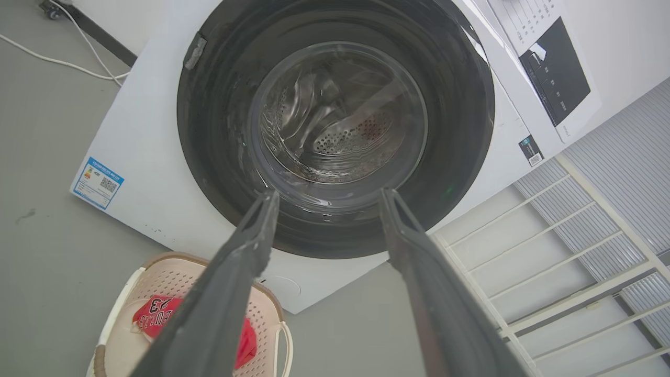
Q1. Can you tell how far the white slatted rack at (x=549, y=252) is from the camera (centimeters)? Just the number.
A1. 163.4

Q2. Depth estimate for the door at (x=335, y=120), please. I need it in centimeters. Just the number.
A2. 48.3

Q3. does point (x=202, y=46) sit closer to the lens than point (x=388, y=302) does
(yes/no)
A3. yes

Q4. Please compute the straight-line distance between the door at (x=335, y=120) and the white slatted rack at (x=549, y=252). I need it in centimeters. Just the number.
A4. 191.2

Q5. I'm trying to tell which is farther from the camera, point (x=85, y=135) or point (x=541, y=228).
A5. point (x=541, y=228)

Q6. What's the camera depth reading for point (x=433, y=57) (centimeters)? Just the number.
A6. 36.1

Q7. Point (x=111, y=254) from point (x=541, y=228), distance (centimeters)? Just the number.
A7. 217.3

